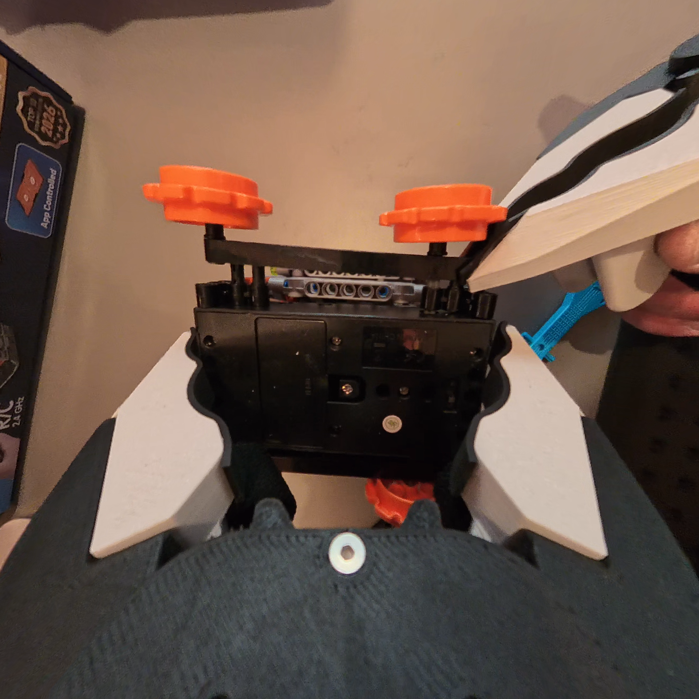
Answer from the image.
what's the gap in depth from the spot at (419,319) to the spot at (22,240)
0.096 meters
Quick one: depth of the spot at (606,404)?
0.205 meters
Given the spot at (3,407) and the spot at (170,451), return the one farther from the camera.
the spot at (3,407)
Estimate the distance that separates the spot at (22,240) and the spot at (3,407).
0.120 meters
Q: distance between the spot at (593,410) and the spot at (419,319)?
0.197 meters
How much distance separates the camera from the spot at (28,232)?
0.197 meters
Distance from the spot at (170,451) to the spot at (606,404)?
0.260 meters
